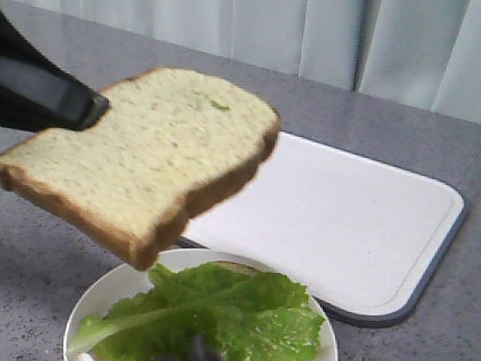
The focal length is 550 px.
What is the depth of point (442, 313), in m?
0.43
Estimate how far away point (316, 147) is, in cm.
61.8
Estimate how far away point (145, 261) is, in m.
0.26
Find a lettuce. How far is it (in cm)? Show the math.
Location: (259, 320)
Edge pixels: (109, 310), (319, 329)
Apparent size = sqrt((319 - 109)^2 + (329 - 310)^2) = 211 px
Physical size ≈ 13.8 cm
Depth = focal length * physical size / apparent size = 550 * 13.8 / 211 = 36.0 cm
